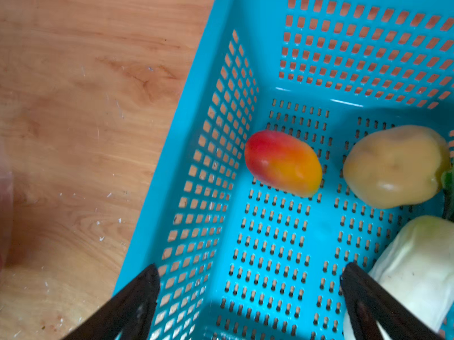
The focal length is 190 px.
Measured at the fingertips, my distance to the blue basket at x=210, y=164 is 3 inches.
